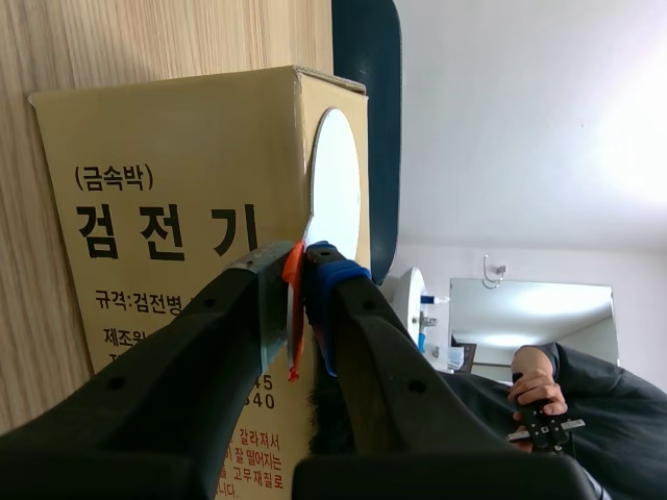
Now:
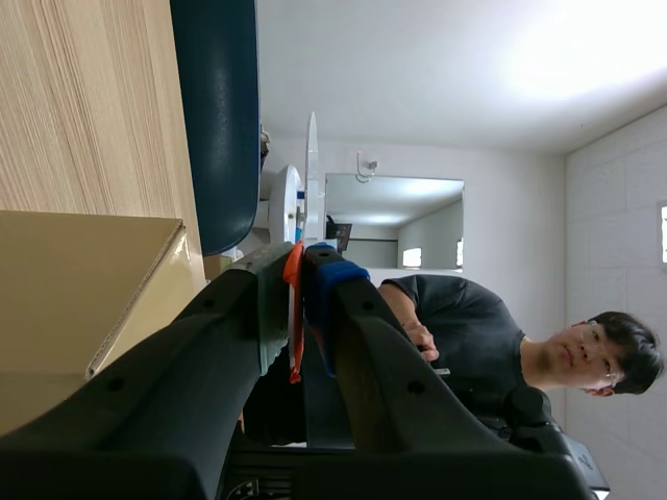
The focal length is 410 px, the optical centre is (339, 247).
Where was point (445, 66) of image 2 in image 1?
[578, 159]
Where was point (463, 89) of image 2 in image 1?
[600, 182]
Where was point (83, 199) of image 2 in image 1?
hidden
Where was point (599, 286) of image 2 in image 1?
out of view
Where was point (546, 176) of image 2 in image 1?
out of view
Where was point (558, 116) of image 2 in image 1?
out of view
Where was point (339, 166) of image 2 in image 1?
[464, 271]
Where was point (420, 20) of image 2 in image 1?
[548, 114]
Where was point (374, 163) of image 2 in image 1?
[502, 267]
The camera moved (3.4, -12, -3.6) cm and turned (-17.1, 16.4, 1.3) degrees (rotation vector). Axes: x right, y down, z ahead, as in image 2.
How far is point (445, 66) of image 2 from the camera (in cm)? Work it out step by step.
In image 1: (578, 159)
Lens distortion: small
Corrected for the turn = (578, 159) rotated by (17.1, -16.4, -1.3) degrees = (453, 33)
Shift in y = 33 - 66 = -33 px
Pixels from centre = 33 - 247 = -214 px
Depth = (focal length × move down - pixels from centre × move ahead) / shift = (410 × (-12) - (-214) × (-3.6)) / (-33) = (-4920 - 770.4) / (-33) = -5690.4 / (-33) = 172.4 cm
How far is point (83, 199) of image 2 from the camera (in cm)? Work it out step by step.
In image 1: hidden, so can't triangulate
Depth by eye ≈ 28.9 cm
